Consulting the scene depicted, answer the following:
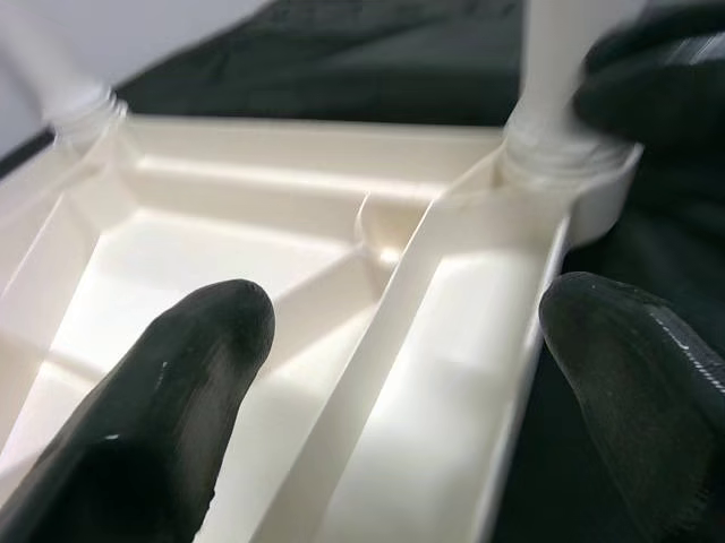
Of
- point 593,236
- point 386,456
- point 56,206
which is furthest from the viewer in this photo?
point 56,206

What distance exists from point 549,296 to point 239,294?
65 mm

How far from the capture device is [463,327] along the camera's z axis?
0.184 metres

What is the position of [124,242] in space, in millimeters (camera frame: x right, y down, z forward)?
(-156, -17, 291)

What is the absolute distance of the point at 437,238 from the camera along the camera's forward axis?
8.05 inches

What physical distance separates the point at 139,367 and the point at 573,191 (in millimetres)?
181

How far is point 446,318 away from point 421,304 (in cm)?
1.3

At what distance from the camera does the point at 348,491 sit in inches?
5.89

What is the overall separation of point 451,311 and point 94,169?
27.3 centimetres

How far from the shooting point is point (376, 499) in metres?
0.145

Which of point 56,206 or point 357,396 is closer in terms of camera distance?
point 357,396

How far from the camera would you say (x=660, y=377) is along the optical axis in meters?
0.063

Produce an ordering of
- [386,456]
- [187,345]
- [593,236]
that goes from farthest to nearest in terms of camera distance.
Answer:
[593,236]
[386,456]
[187,345]

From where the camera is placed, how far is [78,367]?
0.744 feet

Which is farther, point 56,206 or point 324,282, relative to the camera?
point 56,206

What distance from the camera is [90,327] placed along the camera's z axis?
0.247 m

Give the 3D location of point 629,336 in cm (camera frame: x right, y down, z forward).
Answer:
(4.0, 1.0, 7.0)

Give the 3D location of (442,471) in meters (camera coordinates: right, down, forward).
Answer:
(0.024, 0.064, 0.144)

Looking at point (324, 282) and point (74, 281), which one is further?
point (74, 281)

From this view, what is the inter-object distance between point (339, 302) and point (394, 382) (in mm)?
46

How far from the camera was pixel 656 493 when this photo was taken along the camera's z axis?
65mm

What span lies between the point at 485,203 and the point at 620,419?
0.141 m

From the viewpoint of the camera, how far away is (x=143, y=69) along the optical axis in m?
0.452
